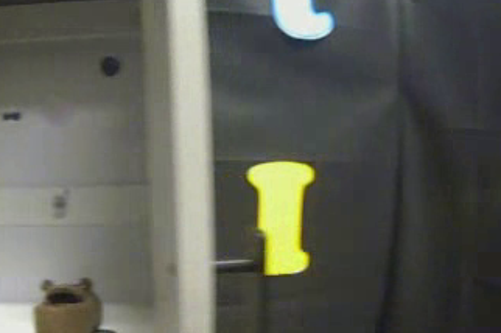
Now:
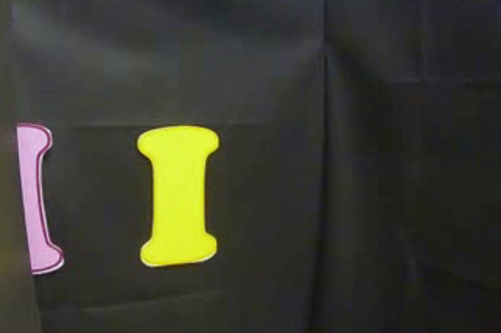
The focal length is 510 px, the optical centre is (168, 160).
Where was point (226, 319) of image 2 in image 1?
[316, 318]
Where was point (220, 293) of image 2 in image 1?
[311, 298]
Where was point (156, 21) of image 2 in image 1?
[263, 73]
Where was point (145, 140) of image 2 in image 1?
[254, 173]
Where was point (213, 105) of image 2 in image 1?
[309, 144]
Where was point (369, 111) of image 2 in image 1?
[435, 150]
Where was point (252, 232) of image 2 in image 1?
[338, 249]
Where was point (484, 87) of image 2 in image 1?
out of view
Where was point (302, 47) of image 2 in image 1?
[381, 96]
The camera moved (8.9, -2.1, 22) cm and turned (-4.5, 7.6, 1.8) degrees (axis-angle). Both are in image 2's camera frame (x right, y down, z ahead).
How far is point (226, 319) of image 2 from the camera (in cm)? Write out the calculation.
Same point in image 1: (316, 318)
Lens distortion: too large to triangulate
Estimated depth: about 107.0 cm
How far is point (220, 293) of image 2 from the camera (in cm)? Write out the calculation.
Same point in image 1: (311, 298)
Lens distortion: too large to triangulate
Estimated depth: about 105.9 cm
